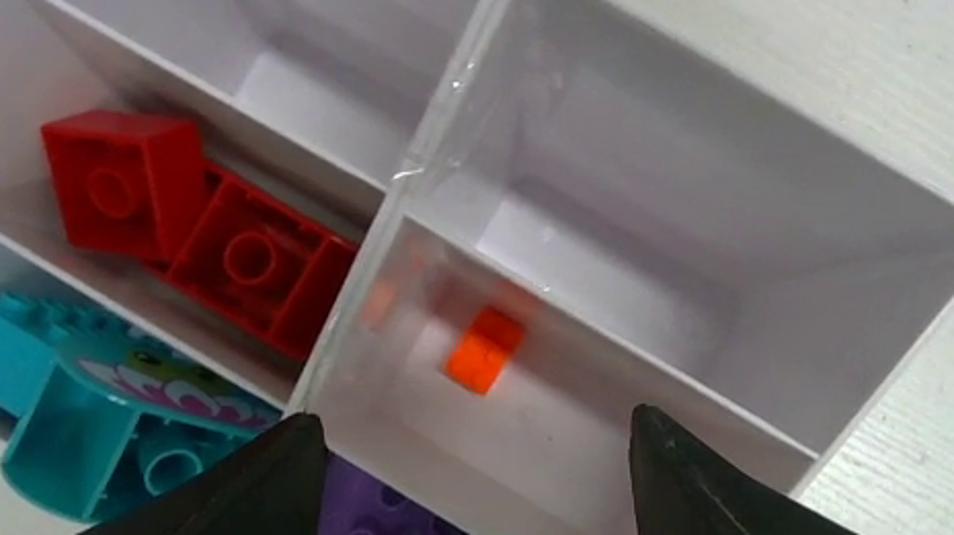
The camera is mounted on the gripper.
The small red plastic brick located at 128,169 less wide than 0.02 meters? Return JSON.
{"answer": false}
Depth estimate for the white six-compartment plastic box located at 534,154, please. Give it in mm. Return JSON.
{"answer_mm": 242}
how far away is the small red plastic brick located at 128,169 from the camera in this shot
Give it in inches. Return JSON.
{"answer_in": 7.7}
